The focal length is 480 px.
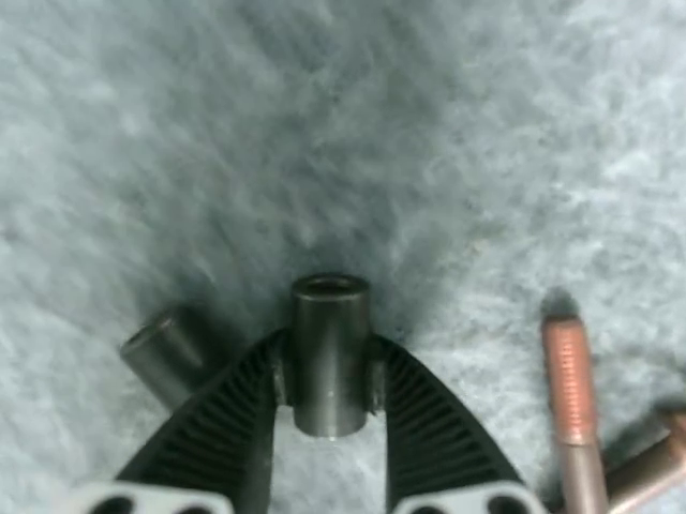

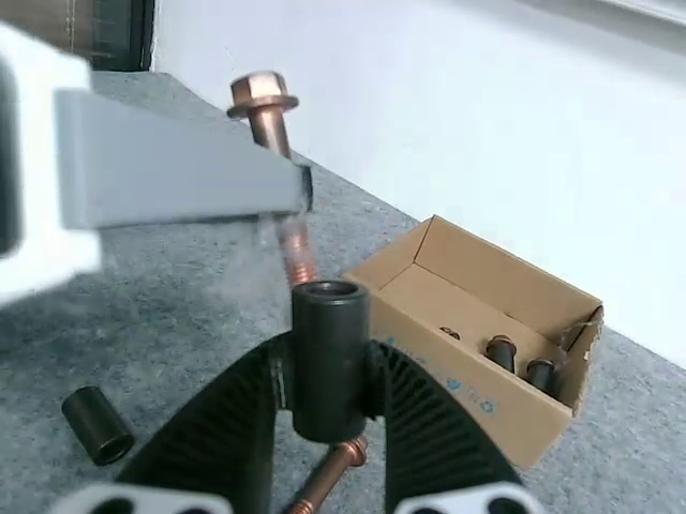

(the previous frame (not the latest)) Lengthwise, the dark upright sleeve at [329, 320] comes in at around 3.6 centimeters.
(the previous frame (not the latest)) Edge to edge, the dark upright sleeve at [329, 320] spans 1.9 centimeters.
